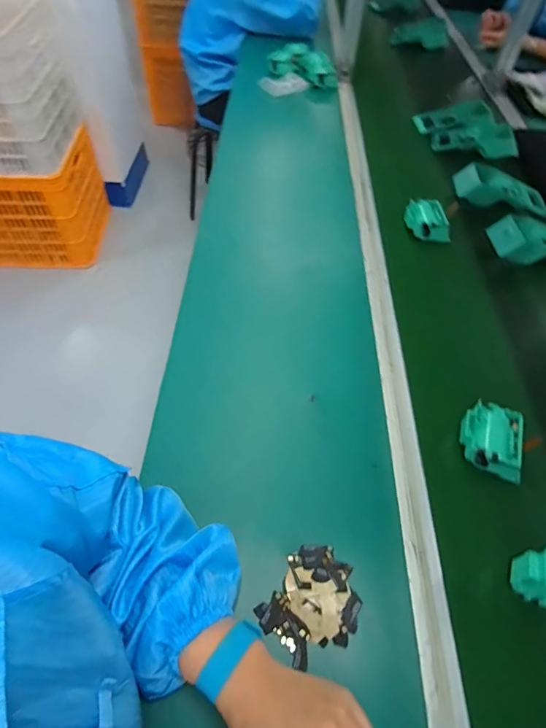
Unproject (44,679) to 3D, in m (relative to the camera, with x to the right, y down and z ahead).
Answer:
(-0.122, 0.169, 0.220)

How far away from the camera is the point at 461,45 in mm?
1374

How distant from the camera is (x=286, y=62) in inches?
46.09

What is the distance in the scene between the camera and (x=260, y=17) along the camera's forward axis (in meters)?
1.33

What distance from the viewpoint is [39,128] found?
50.18 inches

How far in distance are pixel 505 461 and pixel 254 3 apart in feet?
5.07

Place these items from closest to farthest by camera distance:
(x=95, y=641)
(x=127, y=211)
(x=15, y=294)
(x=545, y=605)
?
1. (x=95, y=641)
2. (x=545, y=605)
3. (x=15, y=294)
4. (x=127, y=211)

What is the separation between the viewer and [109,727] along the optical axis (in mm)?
251

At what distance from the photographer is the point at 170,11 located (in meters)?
2.01

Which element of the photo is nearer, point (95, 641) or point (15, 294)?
point (95, 641)

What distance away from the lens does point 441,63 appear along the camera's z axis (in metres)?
1.38

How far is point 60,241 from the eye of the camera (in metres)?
1.58

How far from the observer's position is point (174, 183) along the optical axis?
200.3cm

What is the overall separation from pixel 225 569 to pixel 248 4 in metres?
1.64

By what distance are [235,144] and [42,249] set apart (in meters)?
1.00

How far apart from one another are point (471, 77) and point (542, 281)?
1.03 metres

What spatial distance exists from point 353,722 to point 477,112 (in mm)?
1222

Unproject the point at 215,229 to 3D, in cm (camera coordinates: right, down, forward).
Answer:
(-10.0, -23.5, 71.9)

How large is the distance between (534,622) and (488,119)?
3.562ft

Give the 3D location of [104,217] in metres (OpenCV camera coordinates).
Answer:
(-0.730, -0.636, 1.779)

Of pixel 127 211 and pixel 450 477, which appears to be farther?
pixel 127 211

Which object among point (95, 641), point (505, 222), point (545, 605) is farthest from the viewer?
point (505, 222)

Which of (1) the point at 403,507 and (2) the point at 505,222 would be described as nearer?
(1) the point at 403,507
